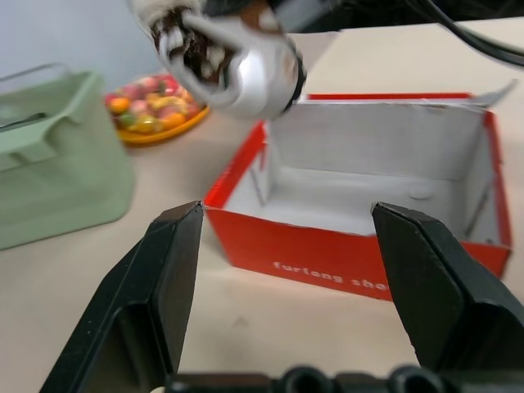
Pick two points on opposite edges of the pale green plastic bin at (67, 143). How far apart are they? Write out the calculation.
True size ≈ 19.4 cm
Edges: (67, 68), (67, 232)
Size in the image = 232 - 68 = 164 px
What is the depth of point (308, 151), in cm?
34.4
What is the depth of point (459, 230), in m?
0.257
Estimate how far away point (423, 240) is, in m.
0.072
